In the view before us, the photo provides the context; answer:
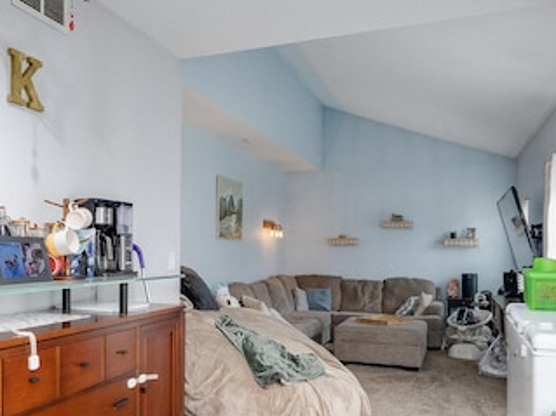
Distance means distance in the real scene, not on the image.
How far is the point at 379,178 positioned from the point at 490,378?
152 inches

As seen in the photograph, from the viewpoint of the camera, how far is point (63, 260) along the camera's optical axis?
2.18 metres

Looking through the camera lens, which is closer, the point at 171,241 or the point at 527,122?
the point at 171,241

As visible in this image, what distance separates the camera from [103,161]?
2.81 meters

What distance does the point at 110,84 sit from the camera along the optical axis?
9.45ft

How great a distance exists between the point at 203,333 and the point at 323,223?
195 inches

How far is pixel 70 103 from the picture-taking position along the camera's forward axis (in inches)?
102

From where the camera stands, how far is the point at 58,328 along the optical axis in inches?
70.7

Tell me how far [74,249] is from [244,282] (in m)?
4.47

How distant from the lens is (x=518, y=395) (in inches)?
77.3

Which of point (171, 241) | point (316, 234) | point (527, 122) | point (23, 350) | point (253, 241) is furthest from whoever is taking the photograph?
point (316, 234)

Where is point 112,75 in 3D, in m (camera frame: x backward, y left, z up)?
(-2.90, 0.90, 0.70)

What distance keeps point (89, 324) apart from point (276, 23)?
200 centimetres

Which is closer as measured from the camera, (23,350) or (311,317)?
(23,350)

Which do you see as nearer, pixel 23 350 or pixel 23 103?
pixel 23 350

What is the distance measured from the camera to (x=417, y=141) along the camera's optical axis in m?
8.03

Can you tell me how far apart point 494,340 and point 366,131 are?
393 centimetres

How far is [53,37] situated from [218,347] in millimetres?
2098

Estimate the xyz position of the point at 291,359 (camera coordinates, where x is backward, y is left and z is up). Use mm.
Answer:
(-3632, -93, -1074)

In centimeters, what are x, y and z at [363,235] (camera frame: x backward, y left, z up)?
(-814, -128, -46)

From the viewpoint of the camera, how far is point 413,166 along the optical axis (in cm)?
800

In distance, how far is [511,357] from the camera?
230 cm

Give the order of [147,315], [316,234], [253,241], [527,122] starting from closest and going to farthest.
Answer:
1. [147,315]
2. [527,122]
3. [253,241]
4. [316,234]
